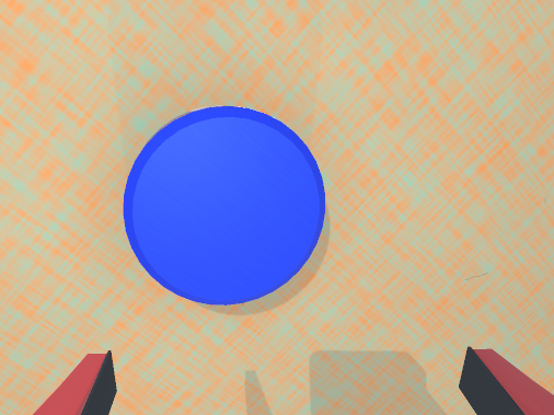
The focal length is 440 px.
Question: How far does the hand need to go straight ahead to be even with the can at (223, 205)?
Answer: Around 0.098 m

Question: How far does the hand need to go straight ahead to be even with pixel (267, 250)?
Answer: Around 0.098 m

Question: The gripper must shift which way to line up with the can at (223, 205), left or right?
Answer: Left

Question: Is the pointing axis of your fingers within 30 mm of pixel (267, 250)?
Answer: Yes

